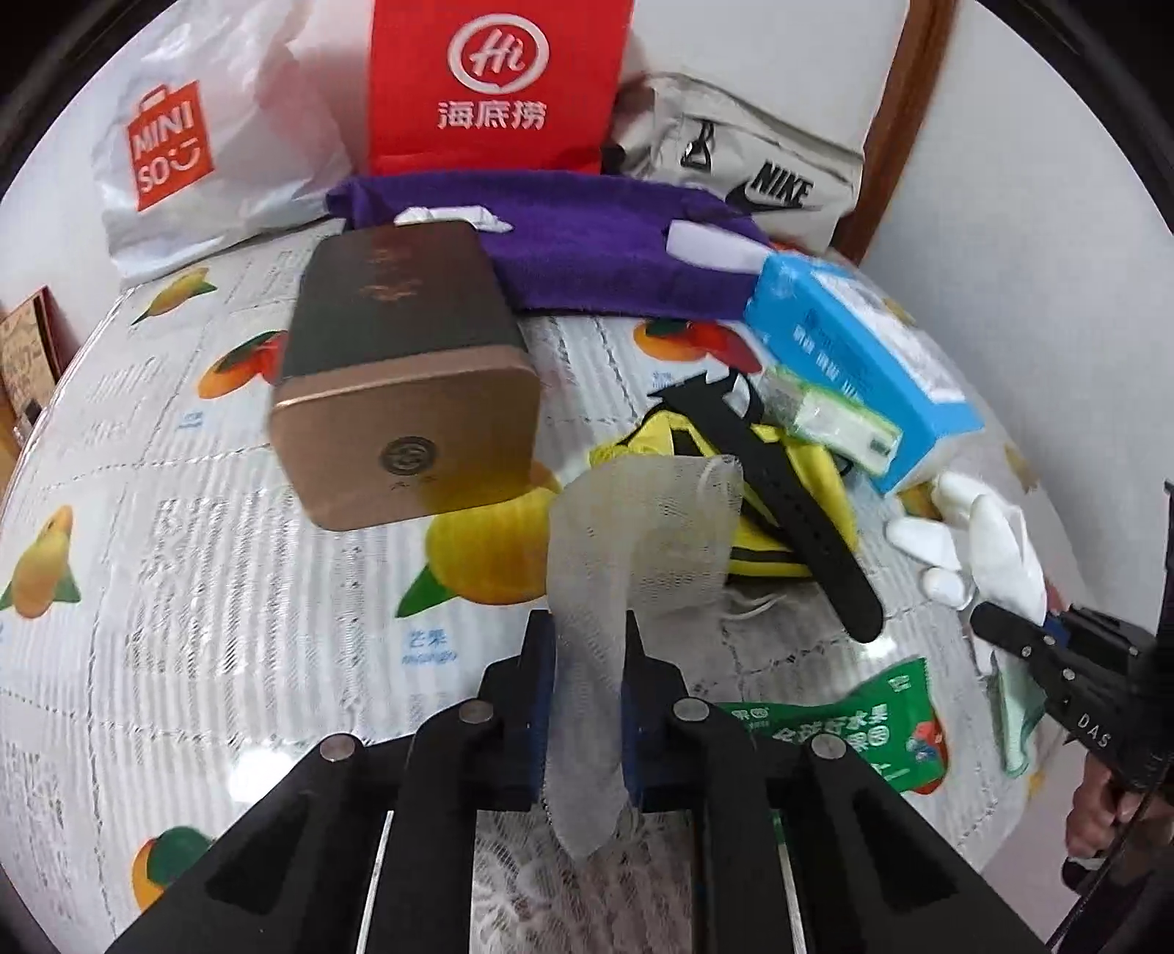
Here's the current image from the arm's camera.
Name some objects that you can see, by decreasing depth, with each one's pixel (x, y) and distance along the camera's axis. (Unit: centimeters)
- beige nike bag: [797, 186]; 37.3 cm
- purple fabric tray: [577, 242]; 29.8 cm
- blue cardboard box: [830, 328]; 20.8 cm
- green snack packet: [810, 412]; 15.9 cm
- green snack packet: [890, 719]; 13.2 cm
- brown metal tin box: [408, 387]; 10.9 cm

